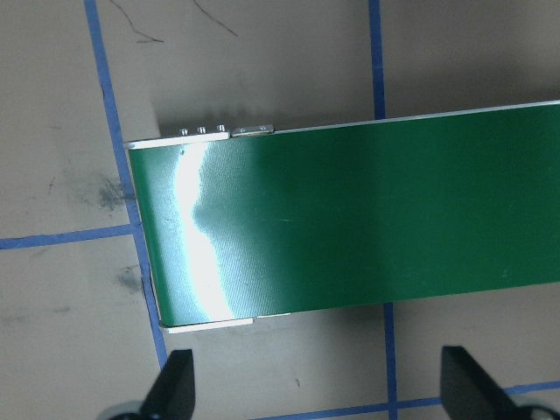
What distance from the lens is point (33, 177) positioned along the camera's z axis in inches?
14.87

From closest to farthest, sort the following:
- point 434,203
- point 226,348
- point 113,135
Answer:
point 434,203 → point 113,135 → point 226,348

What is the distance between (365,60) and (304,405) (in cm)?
36.7

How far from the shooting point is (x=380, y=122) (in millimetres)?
315

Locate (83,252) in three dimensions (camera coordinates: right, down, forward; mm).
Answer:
(-197, 42, 398)

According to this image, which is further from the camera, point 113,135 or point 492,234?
point 113,135

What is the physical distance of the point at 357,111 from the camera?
0.38 metres

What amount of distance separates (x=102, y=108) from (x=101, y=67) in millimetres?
35

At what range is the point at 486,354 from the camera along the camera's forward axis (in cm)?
44.6

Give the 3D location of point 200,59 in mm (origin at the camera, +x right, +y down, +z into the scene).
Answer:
(-74, -133, 358)

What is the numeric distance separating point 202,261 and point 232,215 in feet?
0.15

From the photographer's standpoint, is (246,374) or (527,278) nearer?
(527,278)

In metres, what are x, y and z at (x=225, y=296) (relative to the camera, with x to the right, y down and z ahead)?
(-0.050, 0.074, 0.343)

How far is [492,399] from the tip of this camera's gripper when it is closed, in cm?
6.8

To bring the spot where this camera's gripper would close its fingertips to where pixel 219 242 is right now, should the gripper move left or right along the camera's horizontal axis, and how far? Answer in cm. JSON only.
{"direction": "left", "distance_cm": 6.5}

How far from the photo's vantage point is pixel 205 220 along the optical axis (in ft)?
1.08

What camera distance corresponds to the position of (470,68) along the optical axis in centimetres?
37.0

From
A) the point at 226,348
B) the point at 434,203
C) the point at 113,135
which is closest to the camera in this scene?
the point at 434,203

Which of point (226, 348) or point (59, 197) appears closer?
point (59, 197)

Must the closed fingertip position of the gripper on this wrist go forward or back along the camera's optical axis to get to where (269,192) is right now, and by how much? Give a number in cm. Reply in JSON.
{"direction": "forward", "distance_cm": 16.4}

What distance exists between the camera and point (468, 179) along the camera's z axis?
33.0 centimetres

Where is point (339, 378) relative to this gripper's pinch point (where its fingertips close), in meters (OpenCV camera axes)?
(0.050, 0.128, 0.285)

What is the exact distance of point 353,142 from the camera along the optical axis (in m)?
0.32

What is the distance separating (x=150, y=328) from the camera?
42.1 cm

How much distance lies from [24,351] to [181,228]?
24.9 centimetres

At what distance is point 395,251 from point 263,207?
0.12 m

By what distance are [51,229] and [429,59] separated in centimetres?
39.0
